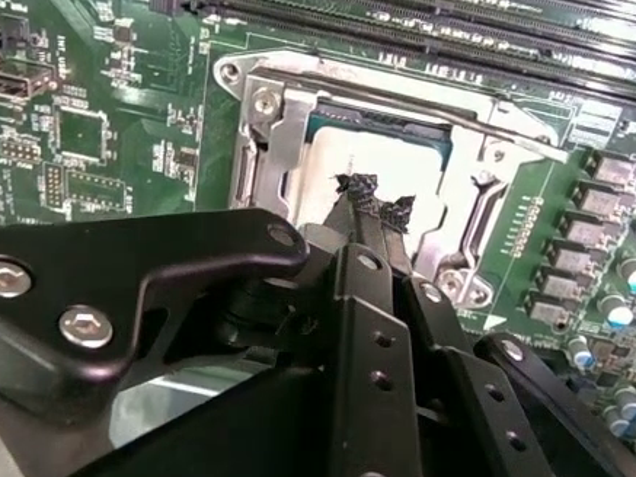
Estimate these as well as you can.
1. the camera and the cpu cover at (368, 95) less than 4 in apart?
no
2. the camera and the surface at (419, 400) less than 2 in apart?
no
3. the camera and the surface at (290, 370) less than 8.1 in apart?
yes
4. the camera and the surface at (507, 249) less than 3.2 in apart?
no
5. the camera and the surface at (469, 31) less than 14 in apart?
yes
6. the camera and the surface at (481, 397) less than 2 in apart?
no
